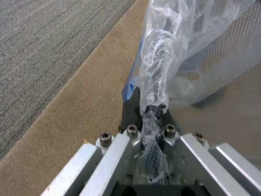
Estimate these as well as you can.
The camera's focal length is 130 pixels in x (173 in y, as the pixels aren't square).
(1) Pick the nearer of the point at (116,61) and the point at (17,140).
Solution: point at (17,140)
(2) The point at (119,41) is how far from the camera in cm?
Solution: 57.1
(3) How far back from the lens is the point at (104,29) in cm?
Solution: 58.3
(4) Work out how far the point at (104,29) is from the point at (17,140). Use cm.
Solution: 43.7
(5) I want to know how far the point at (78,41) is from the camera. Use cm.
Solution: 52.1
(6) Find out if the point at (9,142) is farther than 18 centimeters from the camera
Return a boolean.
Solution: true
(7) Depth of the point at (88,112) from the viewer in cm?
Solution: 40.4
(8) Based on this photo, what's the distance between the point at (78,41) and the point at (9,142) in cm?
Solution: 33.5
